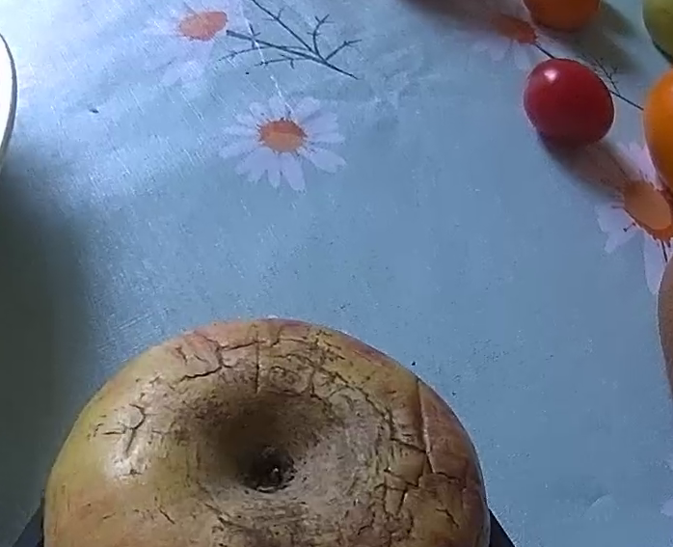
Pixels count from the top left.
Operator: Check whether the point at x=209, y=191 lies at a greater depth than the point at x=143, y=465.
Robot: yes
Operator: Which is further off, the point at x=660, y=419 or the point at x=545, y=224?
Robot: point at x=545, y=224
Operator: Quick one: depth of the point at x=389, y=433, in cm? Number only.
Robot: 8.3
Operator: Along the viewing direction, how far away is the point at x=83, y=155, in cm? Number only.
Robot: 17.8
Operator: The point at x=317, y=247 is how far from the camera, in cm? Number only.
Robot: 16.6
